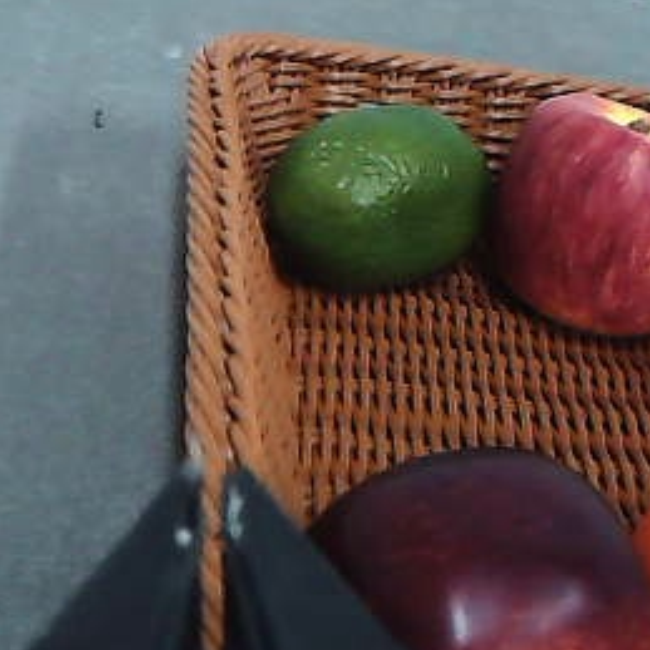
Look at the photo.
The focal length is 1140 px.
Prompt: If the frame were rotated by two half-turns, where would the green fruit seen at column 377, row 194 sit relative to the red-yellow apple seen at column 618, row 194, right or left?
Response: Left

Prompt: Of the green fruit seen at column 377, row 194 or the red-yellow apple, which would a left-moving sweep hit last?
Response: The green fruit

